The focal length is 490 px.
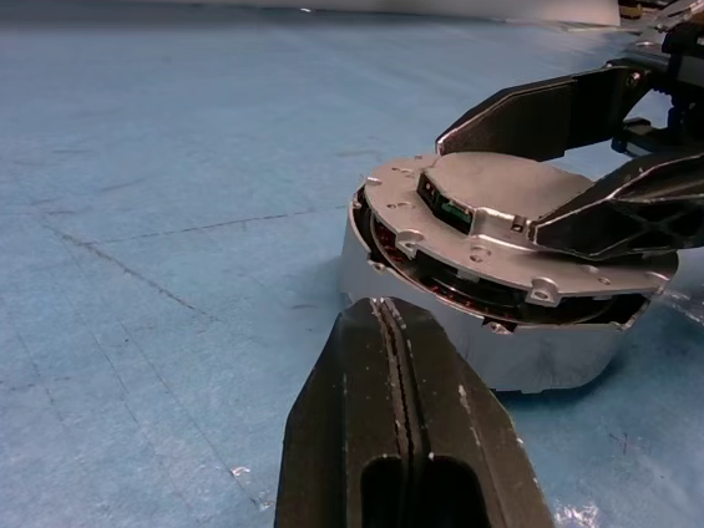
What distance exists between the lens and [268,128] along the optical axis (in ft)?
0.950

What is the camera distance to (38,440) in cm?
11.1

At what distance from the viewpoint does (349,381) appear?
0.070m

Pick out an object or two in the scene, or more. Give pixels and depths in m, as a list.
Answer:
- lid (504, 211): 0.137 m

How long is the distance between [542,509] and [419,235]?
0.298 ft

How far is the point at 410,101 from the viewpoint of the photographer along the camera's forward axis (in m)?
0.380

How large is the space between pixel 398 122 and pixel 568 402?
0.235 metres

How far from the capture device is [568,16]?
92.8 cm

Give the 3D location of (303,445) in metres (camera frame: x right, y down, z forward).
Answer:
(-0.006, 0.024, 0.064)

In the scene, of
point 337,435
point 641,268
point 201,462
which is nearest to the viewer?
point 337,435

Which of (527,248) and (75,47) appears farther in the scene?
(75,47)

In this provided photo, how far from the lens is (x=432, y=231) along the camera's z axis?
0.142 metres

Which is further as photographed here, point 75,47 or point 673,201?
point 75,47

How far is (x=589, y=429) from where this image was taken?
14.0 centimetres

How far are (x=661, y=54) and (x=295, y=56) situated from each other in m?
0.324

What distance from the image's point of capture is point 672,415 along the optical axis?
0.490 ft

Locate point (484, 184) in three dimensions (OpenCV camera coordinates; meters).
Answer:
(0.040, -0.024, 0.150)

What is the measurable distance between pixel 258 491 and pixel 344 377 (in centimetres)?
5.7
